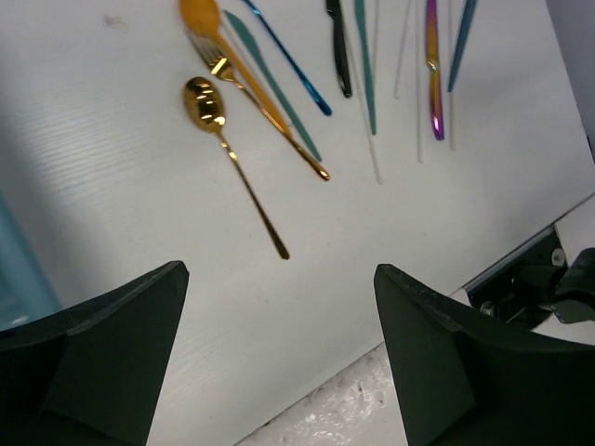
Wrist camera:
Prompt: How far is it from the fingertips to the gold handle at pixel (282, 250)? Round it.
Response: about 0.25 meters

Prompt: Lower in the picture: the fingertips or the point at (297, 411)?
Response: the point at (297, 411)

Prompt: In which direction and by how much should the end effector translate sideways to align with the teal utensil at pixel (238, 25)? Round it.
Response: left 0.06 meters

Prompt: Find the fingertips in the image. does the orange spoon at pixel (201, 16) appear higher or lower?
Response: higher

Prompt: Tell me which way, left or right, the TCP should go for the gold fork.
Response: left

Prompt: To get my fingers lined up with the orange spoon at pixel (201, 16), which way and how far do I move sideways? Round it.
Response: left 0.09 meters

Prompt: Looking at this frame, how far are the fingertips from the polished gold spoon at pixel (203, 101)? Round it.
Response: about 0.26 meters

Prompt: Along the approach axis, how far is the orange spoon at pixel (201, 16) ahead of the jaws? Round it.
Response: about 0.31 meters

